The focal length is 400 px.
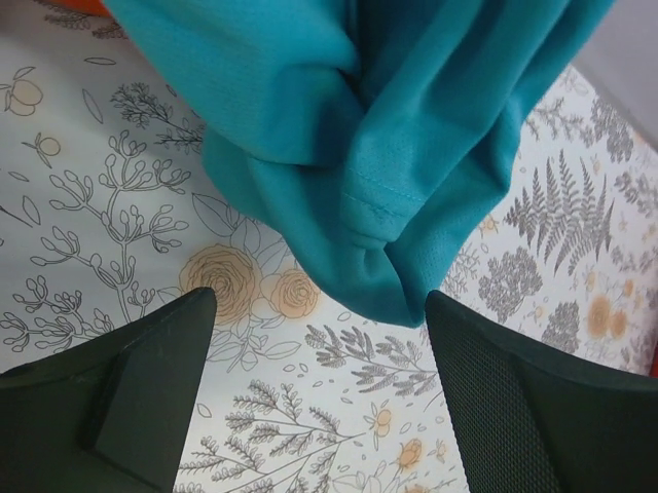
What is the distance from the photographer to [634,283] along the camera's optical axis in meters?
0.401

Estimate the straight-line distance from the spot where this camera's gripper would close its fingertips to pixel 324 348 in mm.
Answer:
83

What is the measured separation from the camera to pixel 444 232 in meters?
0.150

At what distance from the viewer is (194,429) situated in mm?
191

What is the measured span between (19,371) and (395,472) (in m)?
0.243

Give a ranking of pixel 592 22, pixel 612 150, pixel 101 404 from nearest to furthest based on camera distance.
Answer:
pixel 101 404 → pixel 592 22 → pixel 612 150

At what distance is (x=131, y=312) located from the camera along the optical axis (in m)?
0.174

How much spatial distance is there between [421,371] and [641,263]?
302mm

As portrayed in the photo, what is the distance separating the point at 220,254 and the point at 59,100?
0.292ft

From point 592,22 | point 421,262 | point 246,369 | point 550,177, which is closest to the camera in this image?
point 592,22

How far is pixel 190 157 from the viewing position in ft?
0.594

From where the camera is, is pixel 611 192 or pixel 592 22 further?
pixel 611 192

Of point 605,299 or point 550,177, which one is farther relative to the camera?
point 605,299

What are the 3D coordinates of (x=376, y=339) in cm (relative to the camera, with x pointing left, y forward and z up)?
(-3.3, 24.2, -5.3)

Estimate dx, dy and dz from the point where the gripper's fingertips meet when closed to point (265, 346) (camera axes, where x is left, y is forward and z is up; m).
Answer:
(0.027, 0.057, -0.031)

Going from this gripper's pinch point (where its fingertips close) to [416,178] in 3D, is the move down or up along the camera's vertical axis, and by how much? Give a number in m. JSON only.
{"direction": "up", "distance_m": 0.041}

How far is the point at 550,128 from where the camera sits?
0.312 meters

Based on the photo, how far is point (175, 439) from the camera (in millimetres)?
113

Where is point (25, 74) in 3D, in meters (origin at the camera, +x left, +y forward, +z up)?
(0.111, 0.150, 0.066)

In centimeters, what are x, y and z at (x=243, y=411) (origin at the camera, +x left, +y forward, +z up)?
(3.9, 20.3, -8.1)

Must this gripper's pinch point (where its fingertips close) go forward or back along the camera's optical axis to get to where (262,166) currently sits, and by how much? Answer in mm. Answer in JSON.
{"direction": "back", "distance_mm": 24}

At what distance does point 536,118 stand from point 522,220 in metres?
0.078

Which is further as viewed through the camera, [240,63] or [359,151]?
[359,151]

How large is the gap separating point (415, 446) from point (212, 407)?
14.6 centimetres

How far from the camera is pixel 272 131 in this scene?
113 millimetres

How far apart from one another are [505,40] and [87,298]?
0.566ft

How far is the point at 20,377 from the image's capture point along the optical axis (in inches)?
2.71
